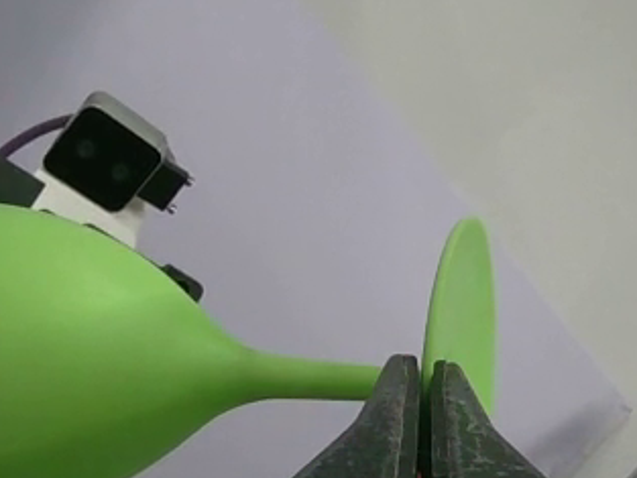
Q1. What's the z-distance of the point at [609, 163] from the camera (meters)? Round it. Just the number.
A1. 1.05

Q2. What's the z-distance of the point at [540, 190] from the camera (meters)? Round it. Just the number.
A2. 1.02

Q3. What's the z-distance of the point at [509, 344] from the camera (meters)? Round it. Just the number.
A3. 0.97

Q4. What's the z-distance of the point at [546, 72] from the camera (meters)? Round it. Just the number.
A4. 1.05

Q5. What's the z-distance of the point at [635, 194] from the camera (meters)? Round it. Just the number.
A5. 1.05

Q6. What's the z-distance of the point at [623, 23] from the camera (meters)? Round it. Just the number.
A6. 1.08

